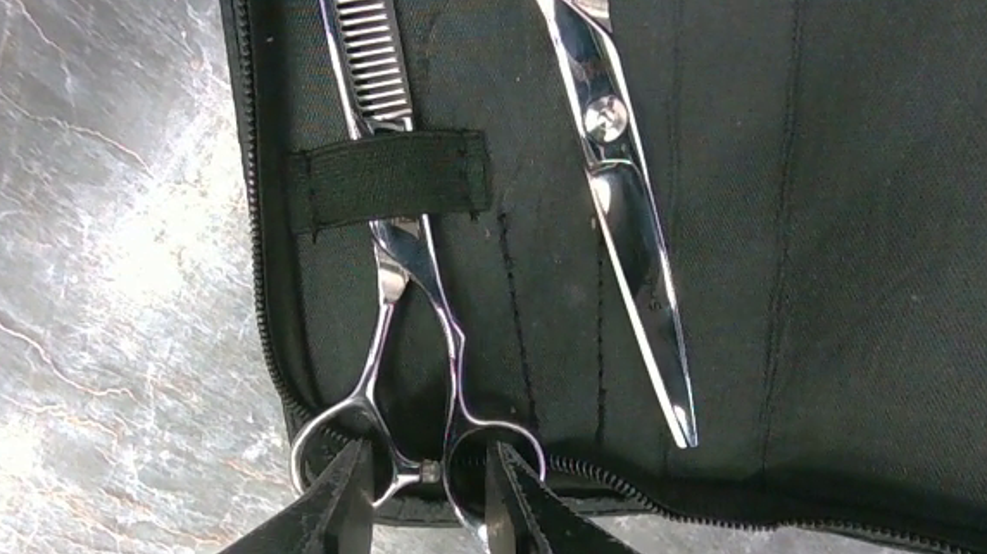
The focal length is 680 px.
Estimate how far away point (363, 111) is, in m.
0.136
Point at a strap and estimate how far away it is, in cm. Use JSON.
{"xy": [411, 173], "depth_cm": 13.7}
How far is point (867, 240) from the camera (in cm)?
14.3
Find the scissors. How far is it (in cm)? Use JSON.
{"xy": [578, 23], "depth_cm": 13.1}
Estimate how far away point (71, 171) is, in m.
0.143
